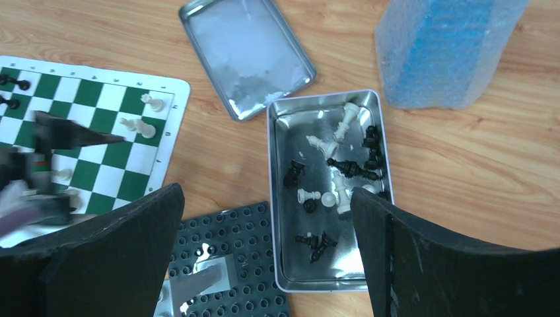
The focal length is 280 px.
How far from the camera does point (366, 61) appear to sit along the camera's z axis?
34.5 cm

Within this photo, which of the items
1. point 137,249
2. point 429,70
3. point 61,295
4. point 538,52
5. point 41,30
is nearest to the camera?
point 61,295

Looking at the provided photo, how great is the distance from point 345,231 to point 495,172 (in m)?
0.17

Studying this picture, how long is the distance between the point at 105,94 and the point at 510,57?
510 mm

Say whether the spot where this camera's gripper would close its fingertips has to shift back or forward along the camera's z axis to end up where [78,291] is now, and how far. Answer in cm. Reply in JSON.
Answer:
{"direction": "back", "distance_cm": 7.9}

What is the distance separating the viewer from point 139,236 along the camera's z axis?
0.334 ft

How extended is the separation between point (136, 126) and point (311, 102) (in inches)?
8.39

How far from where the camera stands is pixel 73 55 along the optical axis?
1.366 feet

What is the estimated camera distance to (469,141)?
30.7 cm

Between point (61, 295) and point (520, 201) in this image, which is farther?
point (520, 201)

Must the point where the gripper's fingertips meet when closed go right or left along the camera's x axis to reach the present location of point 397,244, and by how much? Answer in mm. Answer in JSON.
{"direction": "right", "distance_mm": 44}

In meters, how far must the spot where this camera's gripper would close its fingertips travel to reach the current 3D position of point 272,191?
0.14

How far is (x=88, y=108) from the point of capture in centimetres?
39.1

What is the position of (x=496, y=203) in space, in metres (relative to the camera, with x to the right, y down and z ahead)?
(0.227, 0.048, 0.290)

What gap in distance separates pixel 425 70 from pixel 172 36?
12.91 inches

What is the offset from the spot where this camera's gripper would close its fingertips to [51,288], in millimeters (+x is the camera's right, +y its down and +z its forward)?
(-44, 11, -87)

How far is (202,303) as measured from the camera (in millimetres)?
309

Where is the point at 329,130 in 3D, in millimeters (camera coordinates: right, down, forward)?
(61, -31, 327)

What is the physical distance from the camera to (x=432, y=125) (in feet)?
1.04

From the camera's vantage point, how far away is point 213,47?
37.9cm

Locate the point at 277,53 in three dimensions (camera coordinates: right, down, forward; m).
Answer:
(0.001, -0.132, 0.363)

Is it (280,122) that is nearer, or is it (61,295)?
(61,295)

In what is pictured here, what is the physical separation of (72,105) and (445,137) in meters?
0.48

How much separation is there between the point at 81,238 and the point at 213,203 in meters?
0.26

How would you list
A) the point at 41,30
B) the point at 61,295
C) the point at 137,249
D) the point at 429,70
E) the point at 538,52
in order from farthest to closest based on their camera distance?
the point at 41,30
the point at 538,52
the point at 429,70
the point at 137,249
the point at 61,295

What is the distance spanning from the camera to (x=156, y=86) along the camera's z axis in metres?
0.38

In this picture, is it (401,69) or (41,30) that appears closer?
(401,69)
